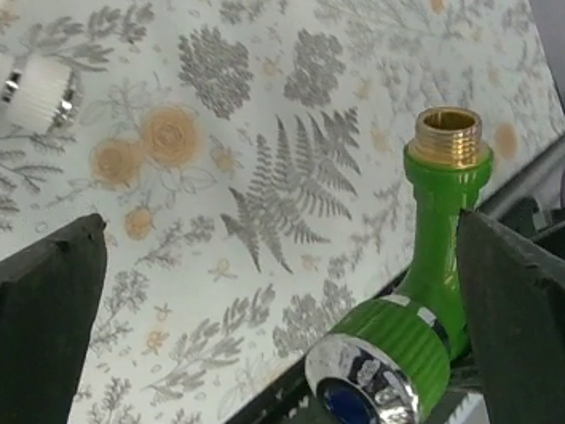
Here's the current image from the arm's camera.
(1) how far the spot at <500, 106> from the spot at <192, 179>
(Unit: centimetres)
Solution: 37.6 cm
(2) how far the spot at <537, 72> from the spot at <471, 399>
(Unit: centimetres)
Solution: 36.2 cm
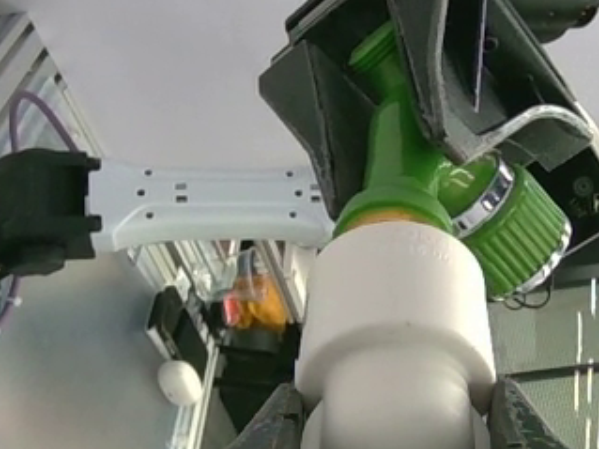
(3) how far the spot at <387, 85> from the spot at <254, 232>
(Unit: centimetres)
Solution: 39.9 cm
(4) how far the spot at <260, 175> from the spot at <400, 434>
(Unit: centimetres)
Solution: 50.4 cm
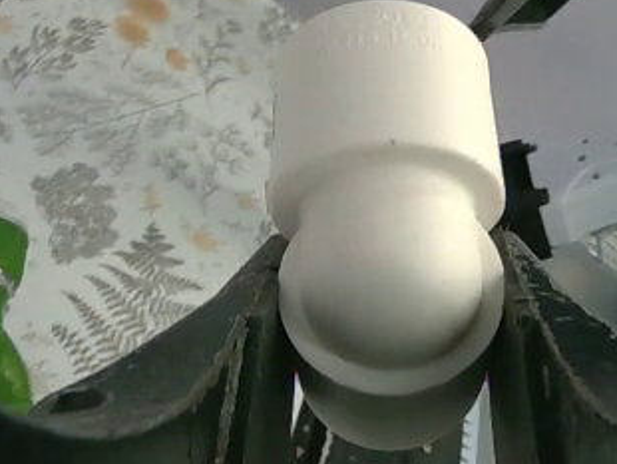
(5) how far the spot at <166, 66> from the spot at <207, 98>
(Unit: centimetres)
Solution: 3.9 cm
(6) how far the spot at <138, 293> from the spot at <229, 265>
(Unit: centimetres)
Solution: 7.4 cm
